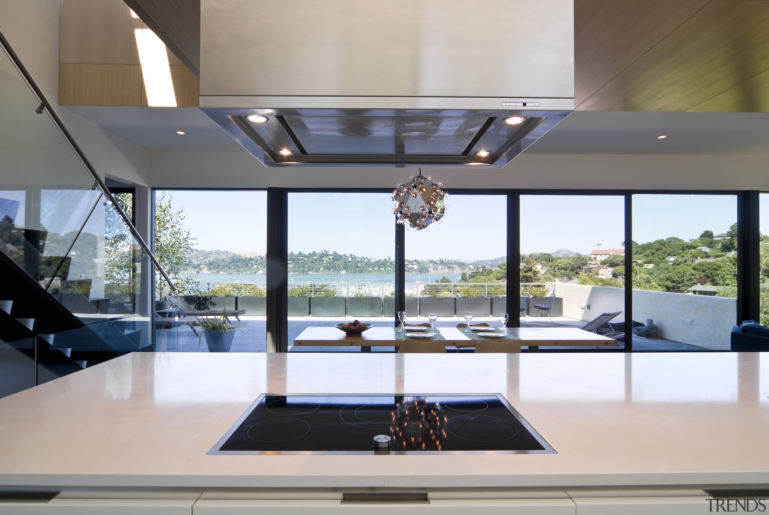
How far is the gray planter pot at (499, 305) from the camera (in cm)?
588.7
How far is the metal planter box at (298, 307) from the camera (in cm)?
574.6
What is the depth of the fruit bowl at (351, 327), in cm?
397.7
